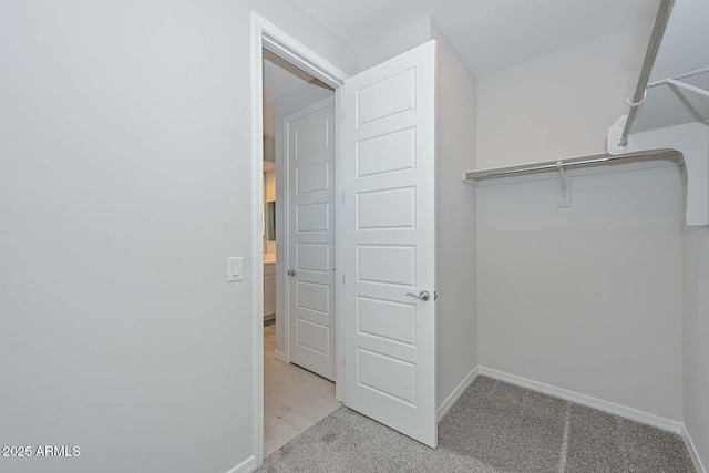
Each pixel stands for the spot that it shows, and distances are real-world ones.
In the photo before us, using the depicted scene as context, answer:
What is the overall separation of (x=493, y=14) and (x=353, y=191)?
1447mm

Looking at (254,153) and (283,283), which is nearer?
(254,153)

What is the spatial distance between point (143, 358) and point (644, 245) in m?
2.89

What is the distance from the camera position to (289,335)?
2893mm

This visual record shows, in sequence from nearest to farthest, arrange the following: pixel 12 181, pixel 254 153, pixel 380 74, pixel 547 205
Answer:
pixel 12 181 < pixel 254 153 < pixel 380 74 < pixel 547 205

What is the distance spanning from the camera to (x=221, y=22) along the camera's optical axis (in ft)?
4.60

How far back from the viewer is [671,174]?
1809 millimetres

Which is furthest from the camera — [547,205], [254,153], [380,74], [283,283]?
[283,283]

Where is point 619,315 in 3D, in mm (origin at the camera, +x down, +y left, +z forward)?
(540, -1823, 1984)

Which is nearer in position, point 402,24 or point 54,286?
point 54,286

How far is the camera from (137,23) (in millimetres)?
1140

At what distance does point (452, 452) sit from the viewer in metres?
1.65

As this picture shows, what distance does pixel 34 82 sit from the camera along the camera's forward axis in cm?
93

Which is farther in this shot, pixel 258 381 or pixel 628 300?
pixel 628 300

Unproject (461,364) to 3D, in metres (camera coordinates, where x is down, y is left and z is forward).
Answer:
(1.03, -0.86, 2.32)

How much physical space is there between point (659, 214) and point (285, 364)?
3.17 metres

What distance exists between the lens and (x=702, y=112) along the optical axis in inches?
54.6

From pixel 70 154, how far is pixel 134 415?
1012mm

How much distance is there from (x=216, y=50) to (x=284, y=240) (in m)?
1.81

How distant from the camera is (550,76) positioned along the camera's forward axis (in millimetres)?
2258

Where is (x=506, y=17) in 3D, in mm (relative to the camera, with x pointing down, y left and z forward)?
(-1436, -997, 1891)

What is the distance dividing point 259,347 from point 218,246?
596 millimetres

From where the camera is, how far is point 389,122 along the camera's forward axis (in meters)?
1.83
